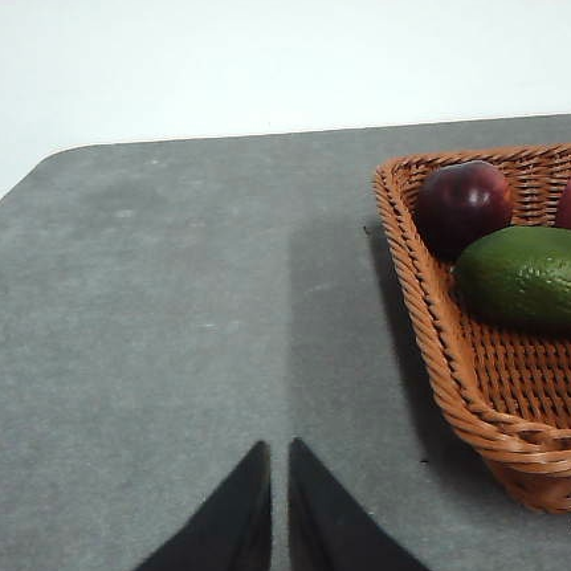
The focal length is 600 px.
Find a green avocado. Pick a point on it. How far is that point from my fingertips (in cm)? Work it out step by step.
Where the fingertips would meet: at (285, 458), depth ≈ 12.3 cm
Green avocado: at (527, 278), depth ≈ 29.6 cm
Forward = object depth - fingertip depth = 29.6 - 12.3 = 17.3 cm
Right of the fingertips ≈ 12.0 cm
Down from the fingertips ≈ -4.7 cm
Distance = √(forward² + right² + down²) = √(17.3² + 12.0² + (-4.7)²) = 21.6 cm
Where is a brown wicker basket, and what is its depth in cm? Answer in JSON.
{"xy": [522, 395], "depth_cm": 28.4}
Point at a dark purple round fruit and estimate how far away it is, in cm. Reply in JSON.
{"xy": [465, 196], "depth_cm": 36.7}
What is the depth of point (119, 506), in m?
0.260
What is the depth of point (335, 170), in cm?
60.2
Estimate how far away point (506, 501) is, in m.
0.250
